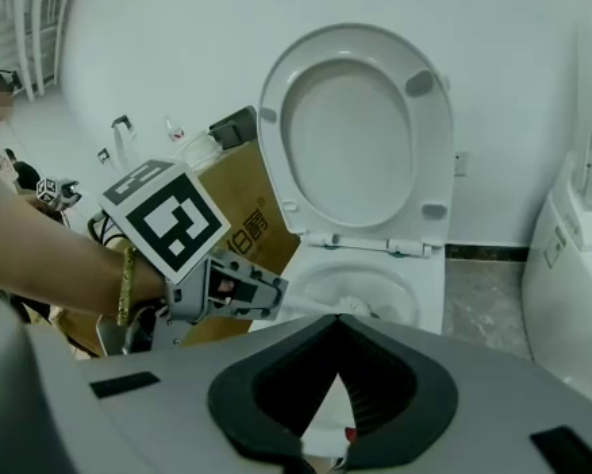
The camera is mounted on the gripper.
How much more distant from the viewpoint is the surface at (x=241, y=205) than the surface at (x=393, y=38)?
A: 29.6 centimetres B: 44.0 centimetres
B
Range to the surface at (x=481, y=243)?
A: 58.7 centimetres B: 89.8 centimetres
A
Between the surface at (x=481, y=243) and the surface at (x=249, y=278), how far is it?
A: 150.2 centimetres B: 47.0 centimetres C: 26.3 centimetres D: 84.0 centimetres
D
